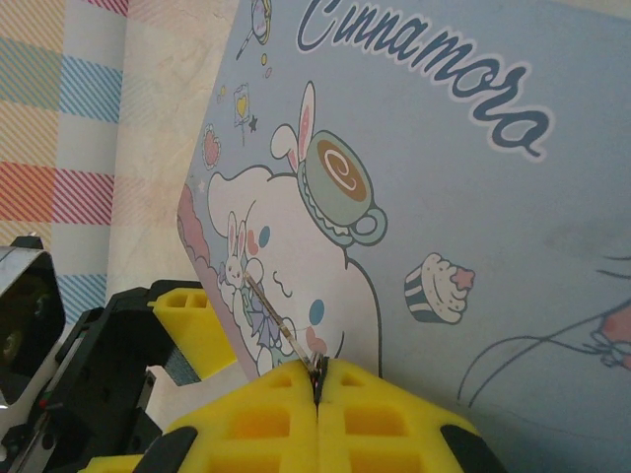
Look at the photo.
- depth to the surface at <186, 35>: 39.1 centimeters
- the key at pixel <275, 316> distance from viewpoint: 12.3 centimeters
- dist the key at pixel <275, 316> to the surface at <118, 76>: 67.4 centimeters
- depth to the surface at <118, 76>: 64.3 centimeters
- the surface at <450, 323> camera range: 7.6 centimeters
